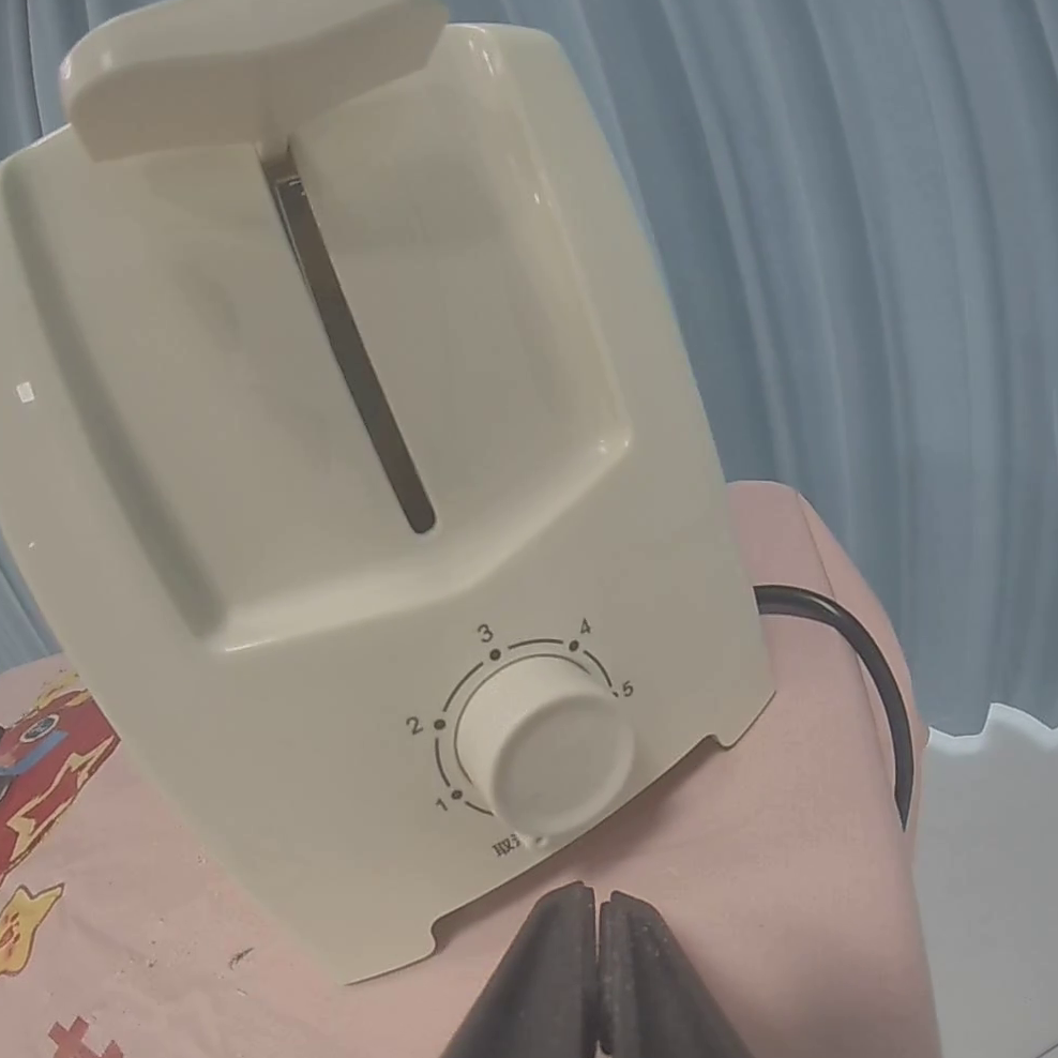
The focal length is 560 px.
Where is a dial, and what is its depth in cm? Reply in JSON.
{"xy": [542, 734], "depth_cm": 8.7}
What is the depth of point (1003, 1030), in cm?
53.8
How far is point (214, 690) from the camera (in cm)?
7.3
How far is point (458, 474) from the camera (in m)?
0.087
